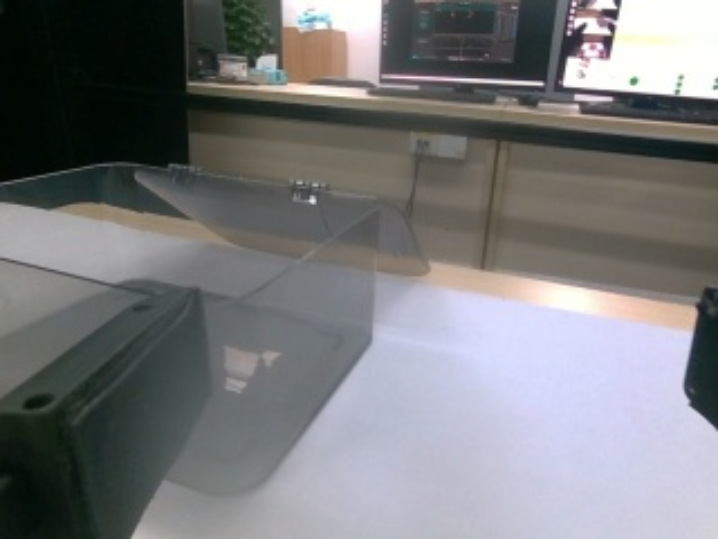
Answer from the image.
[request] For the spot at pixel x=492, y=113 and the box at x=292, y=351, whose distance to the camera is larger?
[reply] spot at pixel x=492, y=113
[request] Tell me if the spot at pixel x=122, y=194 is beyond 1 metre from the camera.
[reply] No
